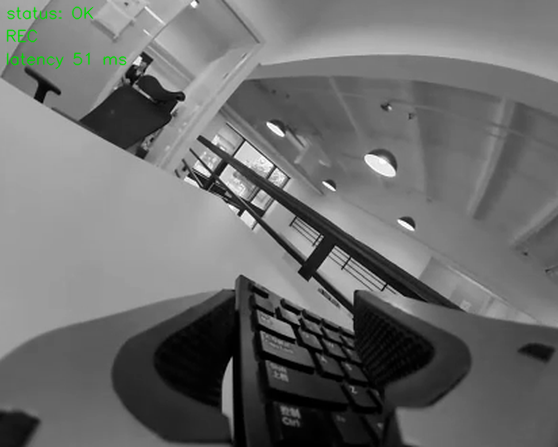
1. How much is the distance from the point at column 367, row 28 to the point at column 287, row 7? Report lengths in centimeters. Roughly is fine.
130
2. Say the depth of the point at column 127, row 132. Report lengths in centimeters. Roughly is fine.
87
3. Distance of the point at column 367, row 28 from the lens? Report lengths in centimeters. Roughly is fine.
120
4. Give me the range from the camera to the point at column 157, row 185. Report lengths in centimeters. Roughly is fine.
60
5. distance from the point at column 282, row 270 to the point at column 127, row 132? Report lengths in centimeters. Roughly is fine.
102
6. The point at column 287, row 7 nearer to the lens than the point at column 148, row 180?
Nope
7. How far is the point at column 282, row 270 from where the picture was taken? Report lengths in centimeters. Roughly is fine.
71
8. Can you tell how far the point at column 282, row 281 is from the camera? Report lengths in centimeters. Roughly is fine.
61
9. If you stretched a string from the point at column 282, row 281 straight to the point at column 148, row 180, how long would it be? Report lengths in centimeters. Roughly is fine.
52
